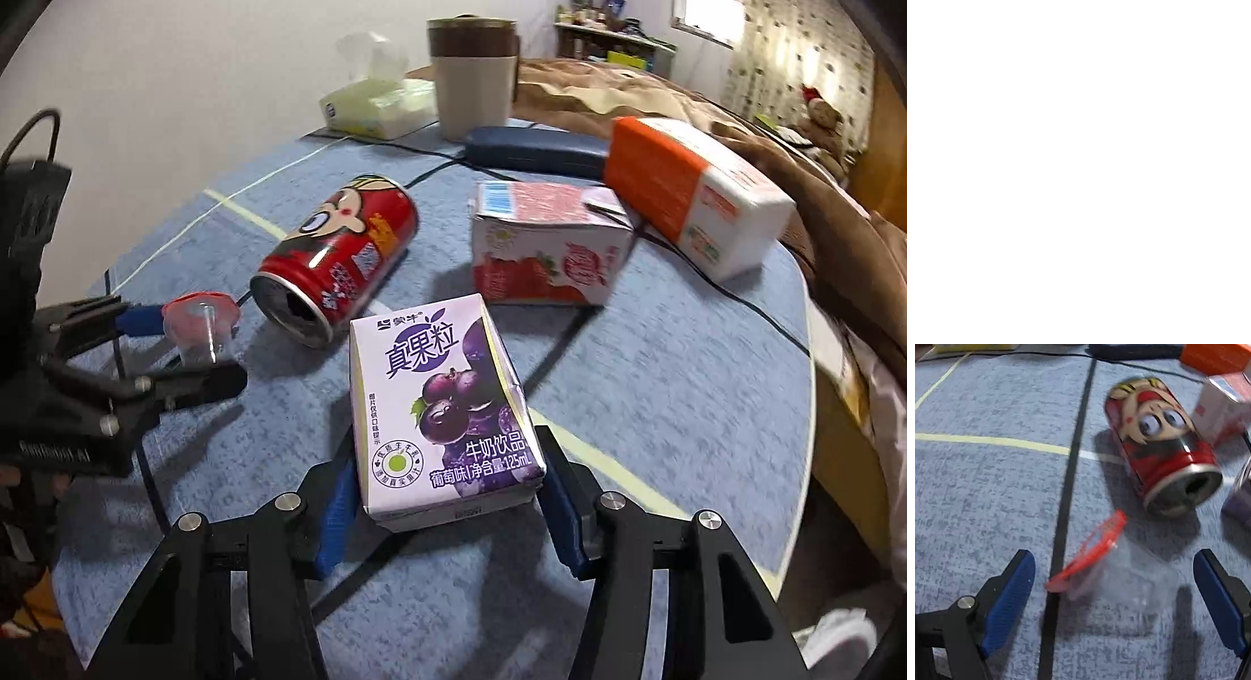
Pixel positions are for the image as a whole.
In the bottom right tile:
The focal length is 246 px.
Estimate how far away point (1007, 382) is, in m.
0.204
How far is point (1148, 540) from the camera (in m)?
0.136
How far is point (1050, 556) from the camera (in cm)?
12.1
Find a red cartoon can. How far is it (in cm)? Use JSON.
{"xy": [1160, 440], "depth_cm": 12.1}
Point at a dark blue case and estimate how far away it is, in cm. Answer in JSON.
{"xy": [1136, 345], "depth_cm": 26.2}
